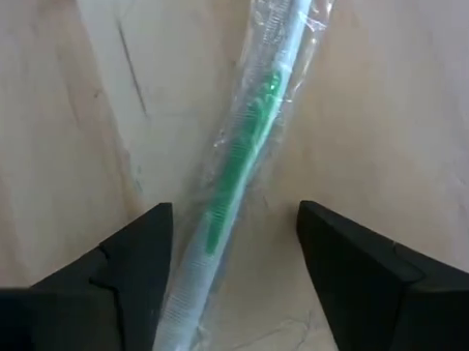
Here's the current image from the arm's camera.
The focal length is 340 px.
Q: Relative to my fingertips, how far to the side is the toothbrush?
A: 0.4 inches left
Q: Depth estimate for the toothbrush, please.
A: 3.9 inches
